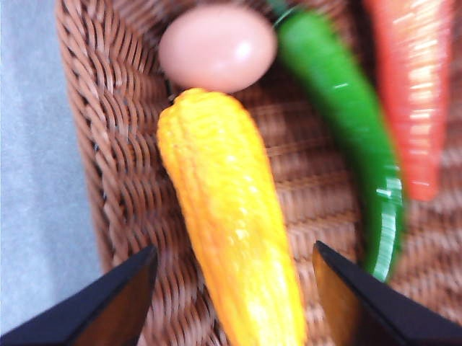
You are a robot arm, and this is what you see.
To get the tool pointing straight at the green pepper, which way do I go and by how much, in cm? right by 5.5 cm and up by 3.6 cm
Check the distance from my fingertips to the egg. Use cm. 9.9 cm
Gripper frame: the corn's up/down offset from the tool axis, in cm? down by 2.5 cm
how much further does the gripper need to advance to be level with the corn
Use cm. 0.9 cm
Exercise: find the lateral displacement from the fingertips to the corn. Use cm. left by 0.3 cm
